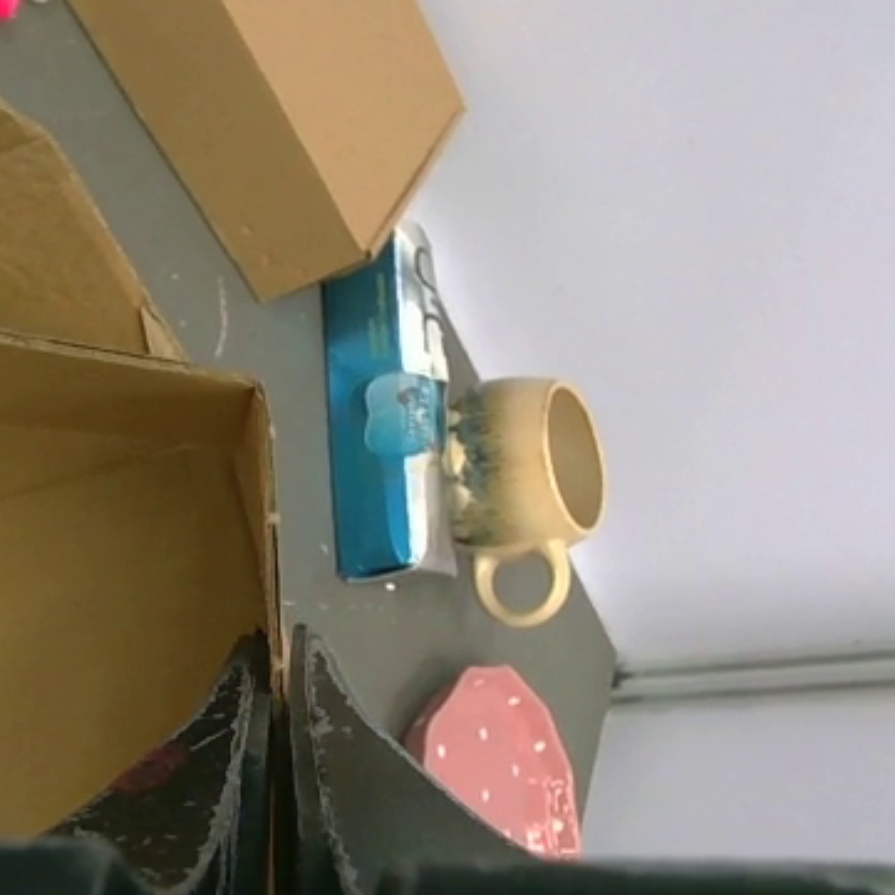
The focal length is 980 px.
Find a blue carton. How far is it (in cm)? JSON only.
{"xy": [385, 308], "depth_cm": 49.6}
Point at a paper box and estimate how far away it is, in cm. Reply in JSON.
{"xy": [268, 43], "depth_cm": 40.1}
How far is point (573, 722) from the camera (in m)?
0.686
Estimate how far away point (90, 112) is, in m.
0.399
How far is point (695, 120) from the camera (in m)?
0.534
